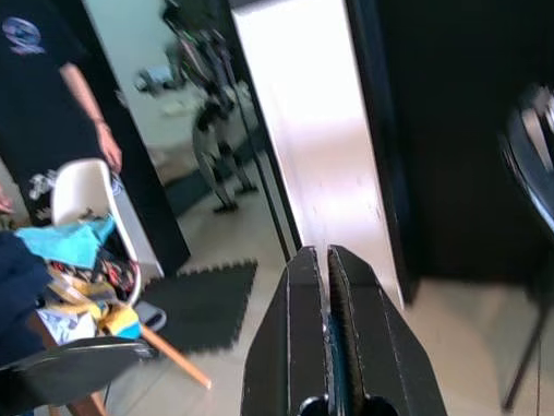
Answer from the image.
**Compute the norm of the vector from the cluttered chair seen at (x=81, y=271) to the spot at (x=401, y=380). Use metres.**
1.056 metres.

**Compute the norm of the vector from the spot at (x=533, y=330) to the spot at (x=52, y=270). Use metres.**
1.001 metres.

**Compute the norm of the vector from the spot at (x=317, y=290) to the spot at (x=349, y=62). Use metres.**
1.106 metres.

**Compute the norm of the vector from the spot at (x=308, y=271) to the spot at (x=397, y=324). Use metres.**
0.020 metres.

